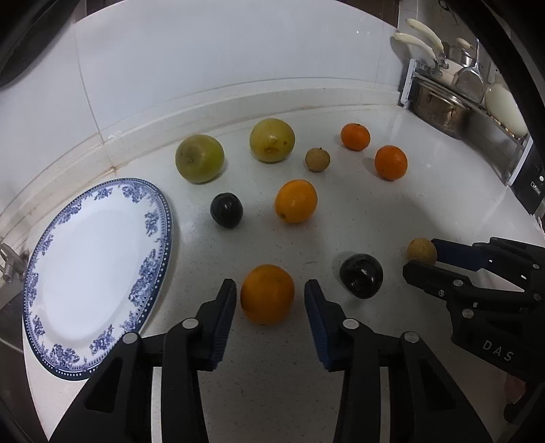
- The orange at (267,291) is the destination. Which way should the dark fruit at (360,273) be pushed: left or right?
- Left
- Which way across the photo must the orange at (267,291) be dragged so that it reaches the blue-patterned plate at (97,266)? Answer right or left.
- Left
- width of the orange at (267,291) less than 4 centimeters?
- Yep
